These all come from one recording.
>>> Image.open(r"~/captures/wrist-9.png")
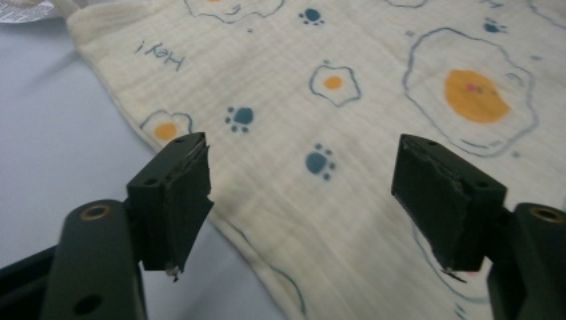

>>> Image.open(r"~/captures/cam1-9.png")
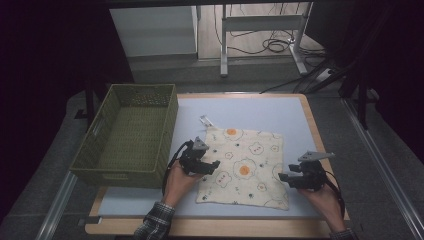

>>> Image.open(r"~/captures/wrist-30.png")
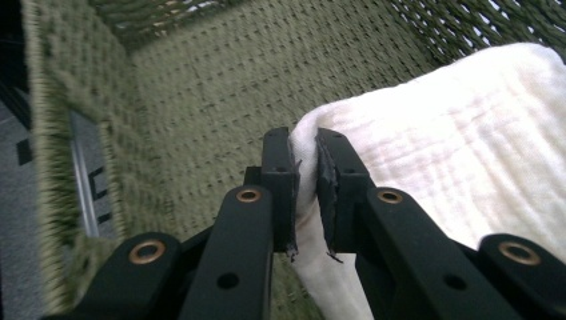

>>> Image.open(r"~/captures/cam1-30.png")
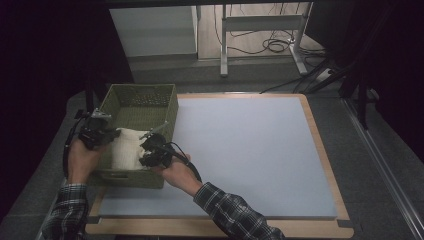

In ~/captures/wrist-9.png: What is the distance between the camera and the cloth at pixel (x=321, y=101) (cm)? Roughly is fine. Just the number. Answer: 16
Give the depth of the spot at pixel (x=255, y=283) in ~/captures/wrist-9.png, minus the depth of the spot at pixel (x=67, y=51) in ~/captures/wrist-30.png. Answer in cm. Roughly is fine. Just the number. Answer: -6
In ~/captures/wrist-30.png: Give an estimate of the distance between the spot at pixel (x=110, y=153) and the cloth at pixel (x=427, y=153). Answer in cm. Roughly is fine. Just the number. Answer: 18
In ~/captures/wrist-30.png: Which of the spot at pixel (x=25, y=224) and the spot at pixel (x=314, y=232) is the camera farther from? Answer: spot at pixel (x=25, y=224)
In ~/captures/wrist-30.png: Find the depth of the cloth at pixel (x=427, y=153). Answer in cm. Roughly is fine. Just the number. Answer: 12
